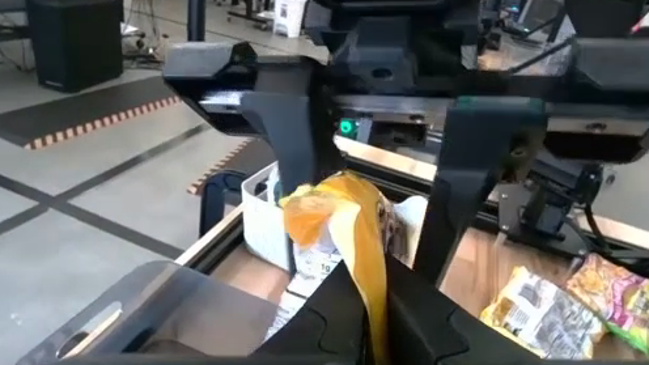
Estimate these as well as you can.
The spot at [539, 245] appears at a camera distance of 0.59 m.
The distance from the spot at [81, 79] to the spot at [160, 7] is 2.43 m.
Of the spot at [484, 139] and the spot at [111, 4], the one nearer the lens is the spot at [484, 139].
